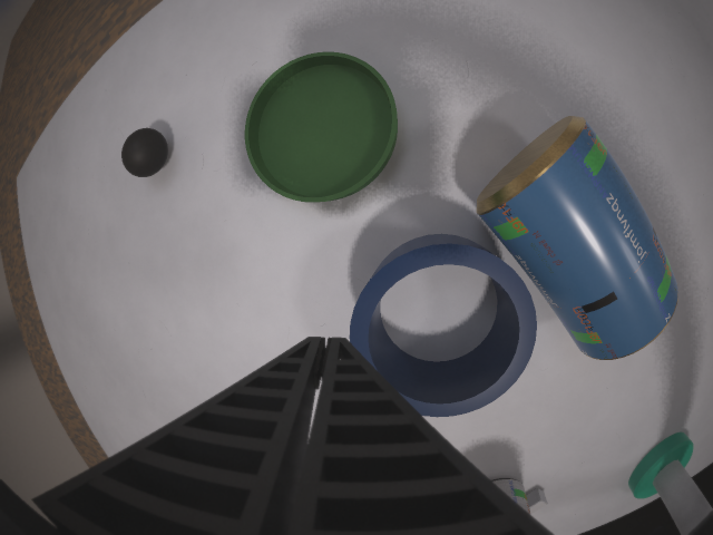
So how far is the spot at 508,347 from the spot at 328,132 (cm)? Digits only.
16.3

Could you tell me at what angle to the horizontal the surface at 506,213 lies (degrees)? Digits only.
56

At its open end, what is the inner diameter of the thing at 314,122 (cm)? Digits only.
9.0

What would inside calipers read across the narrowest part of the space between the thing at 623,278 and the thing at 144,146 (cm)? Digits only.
21.7

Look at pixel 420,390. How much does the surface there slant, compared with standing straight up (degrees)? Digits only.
0

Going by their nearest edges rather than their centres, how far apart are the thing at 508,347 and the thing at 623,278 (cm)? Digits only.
0.5

